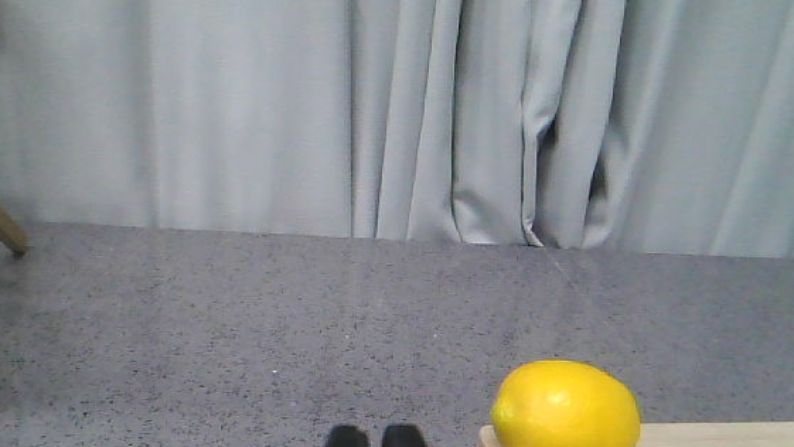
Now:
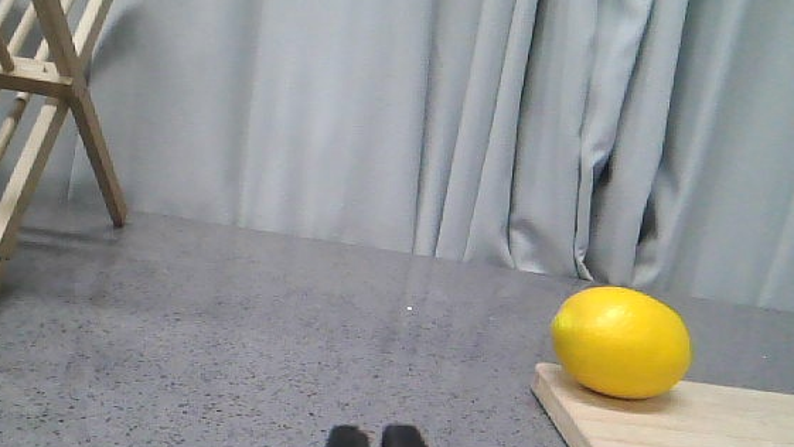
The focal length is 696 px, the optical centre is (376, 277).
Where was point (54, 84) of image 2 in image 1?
out of view
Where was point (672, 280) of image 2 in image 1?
[624, 237]
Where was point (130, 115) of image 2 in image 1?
[13, 119]
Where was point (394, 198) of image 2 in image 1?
[325, 182]
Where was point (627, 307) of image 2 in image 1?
[570, 391]
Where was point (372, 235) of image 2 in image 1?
[306, 222]
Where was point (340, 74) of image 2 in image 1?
[249, 50]
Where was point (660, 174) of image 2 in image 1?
[609, 131]
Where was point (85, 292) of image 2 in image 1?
out of view
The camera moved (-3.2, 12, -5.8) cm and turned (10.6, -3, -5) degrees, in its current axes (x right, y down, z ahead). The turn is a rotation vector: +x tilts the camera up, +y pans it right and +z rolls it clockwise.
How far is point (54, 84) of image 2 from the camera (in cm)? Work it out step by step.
Match in image 1: out of view, so can't triangulate
Depth ~ 49.3 cm
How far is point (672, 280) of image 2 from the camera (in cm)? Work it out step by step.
Match in image 1: (624, 237)
Lens distortion: small
With the camera's turn undone = (624, 237) rotated by (-10.6, 3, 5) degrees = (665, 391)
Shift in y = 391 - 280 = 111 px
Pixels from centre = 391 - 277 = 114 px
Depth = (focal length * move down - pixels from centre * move ahead) / shift = (696 * 12 - 114 * (-5.8)) / 111 = (8352 - (-661.2)) / 111 = 9013.2 / 111 = 81.2 cm
